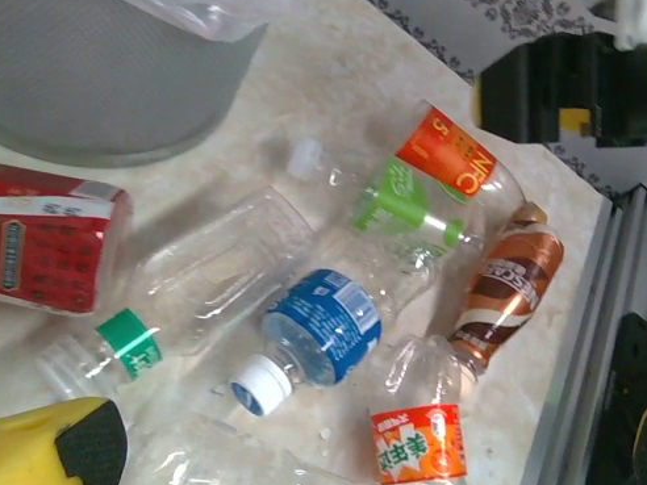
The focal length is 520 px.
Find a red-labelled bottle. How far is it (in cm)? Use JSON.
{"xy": [29, 242], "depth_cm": 24.5}
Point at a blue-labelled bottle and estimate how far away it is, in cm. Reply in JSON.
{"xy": [325, 326], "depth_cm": 30.1}
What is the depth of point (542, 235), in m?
0.420
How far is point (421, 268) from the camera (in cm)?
38.1
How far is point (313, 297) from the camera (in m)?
0.311
